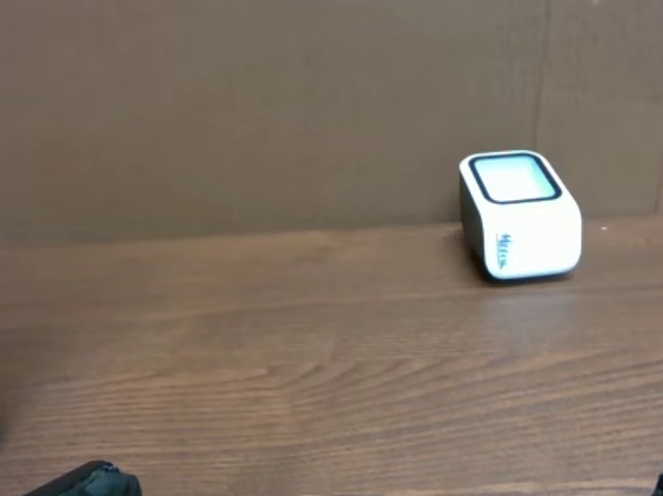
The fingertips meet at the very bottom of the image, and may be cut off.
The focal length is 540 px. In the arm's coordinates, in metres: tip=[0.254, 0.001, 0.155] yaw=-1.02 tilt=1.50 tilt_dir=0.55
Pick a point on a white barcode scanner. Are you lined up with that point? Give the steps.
White barcode scanner: pixel (518, 206)
Where the gripper would land if lowered straight down: below the image
Error right in the image ≈ 0.108 m
Error up in the image ≈ 0.384 m
Image right, in the arm's axes = (cos(yaw), sin(yaw)) = (cos(-1.02), sin(-1.02)) = (0.523, -0.852)
Image up, in the arm's axes = (-sin(yaw), cos(yaw)) = (0.852, 0.523)
Move = error right * image right + error up * image up = 0.108 * (0.523, -0.852) + 0.384 * (0.852, 0.523) = (0.384, 0.109) m
Goal = tip + move = (0.254, 0.001) + (0.384, 0.109) = (0.638, 0.110) m
Length of the move = sqrt(0.384^2 + 0.109^2) = 0.399 m
Lined up (within 0.02 m)? 0.399 >= 0.02, so no
